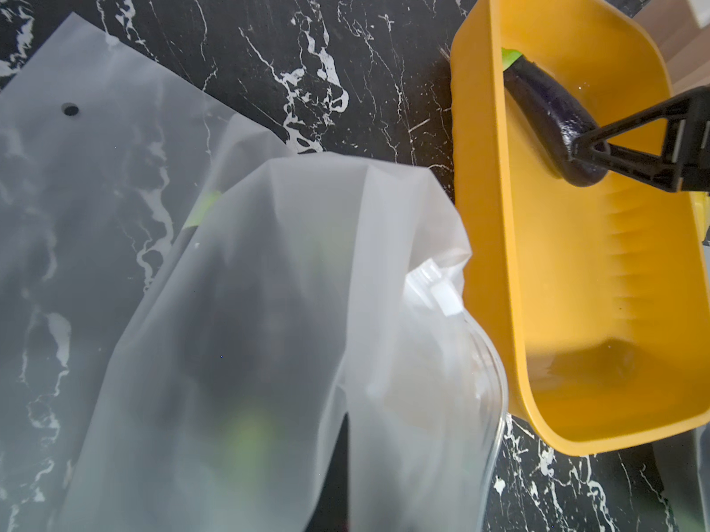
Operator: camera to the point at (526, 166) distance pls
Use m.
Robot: 0.294 m
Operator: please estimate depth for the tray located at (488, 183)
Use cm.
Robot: 20.0 cm
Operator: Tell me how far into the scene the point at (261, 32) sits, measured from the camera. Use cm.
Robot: 21.8 cm
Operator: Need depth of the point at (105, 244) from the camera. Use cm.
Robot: 16.8 cm
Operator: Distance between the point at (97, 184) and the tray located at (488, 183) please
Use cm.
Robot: 23.8 cm
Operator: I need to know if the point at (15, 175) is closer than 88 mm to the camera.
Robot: Nope
